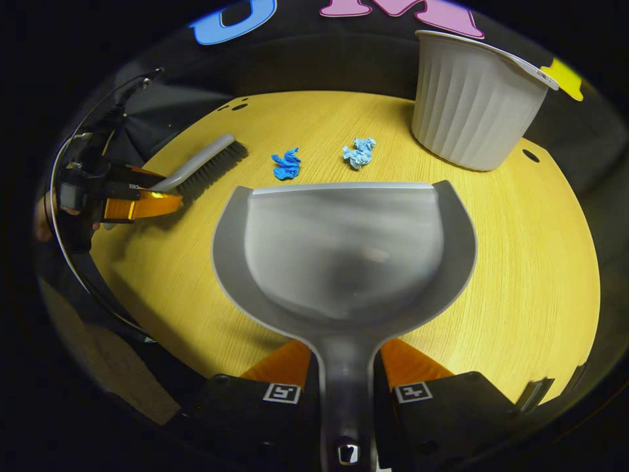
farther-by pixel x=370, y=136 vs the grey plastic dustpan at x=344, y=252 (millimetres): 149
closer: pixel x=392, y=204 or pixel x=172, y=290: pixel x=392, y=204
true distance the ribbed white plastic garbage bin at x=472, y=108 to the grey plastic dustpan at x=344, y=252 (millimetres): 245
